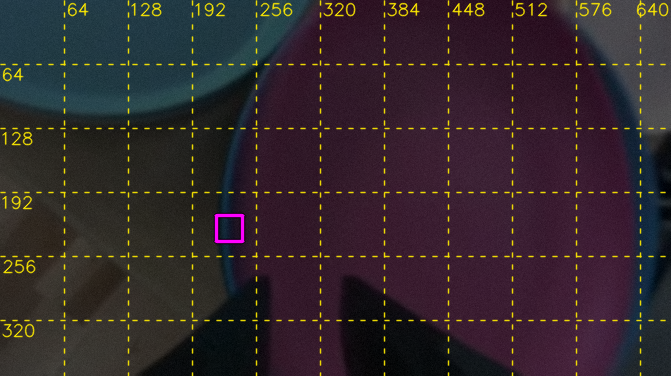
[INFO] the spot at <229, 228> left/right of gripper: left
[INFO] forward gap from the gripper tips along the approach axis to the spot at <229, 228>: 1.6 in
